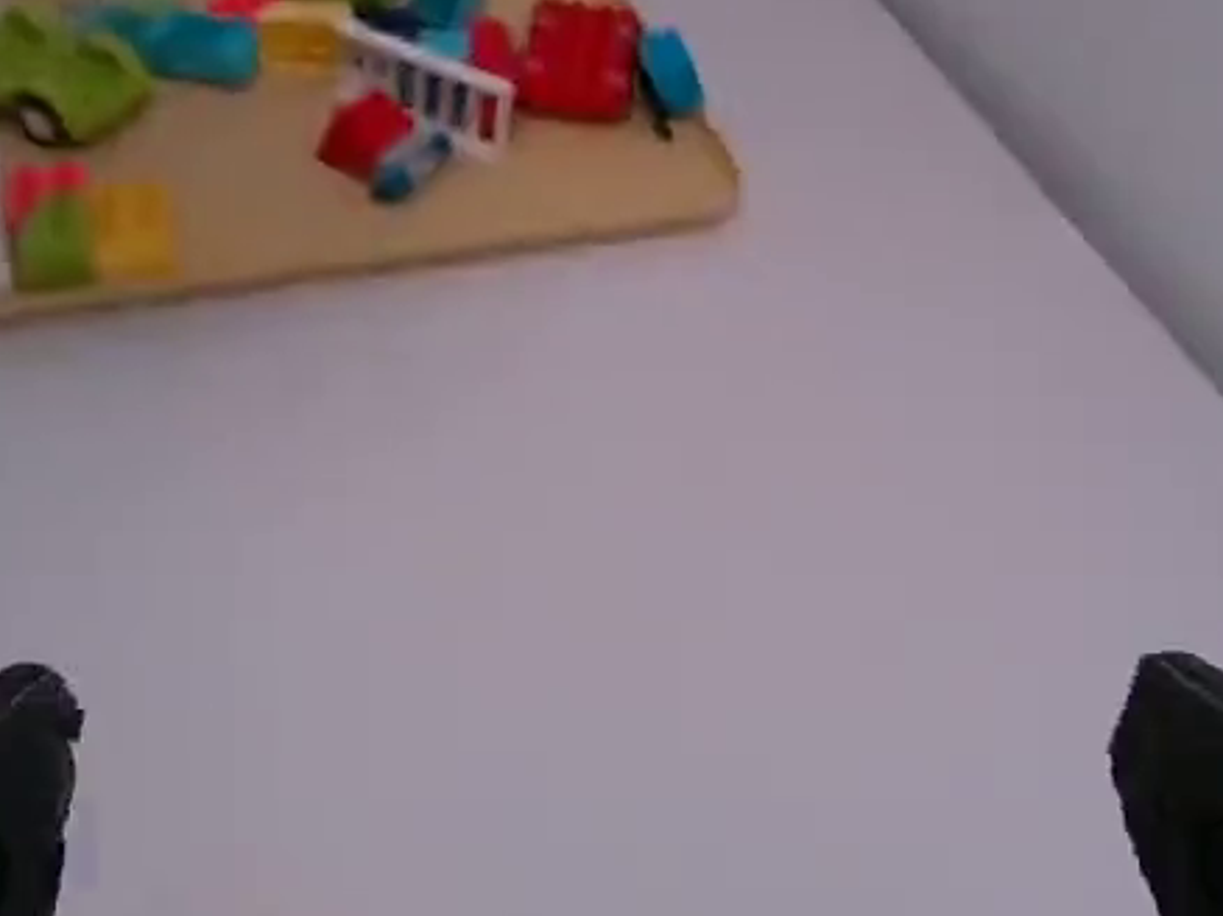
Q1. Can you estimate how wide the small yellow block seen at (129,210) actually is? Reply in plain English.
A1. Edge to edge, the small yellow block seen at (129,210) spans 3.3 cm.

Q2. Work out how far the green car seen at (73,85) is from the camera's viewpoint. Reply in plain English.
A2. Judging by eye, the green car seen at (73,85) is 52.3 cm from the camera.

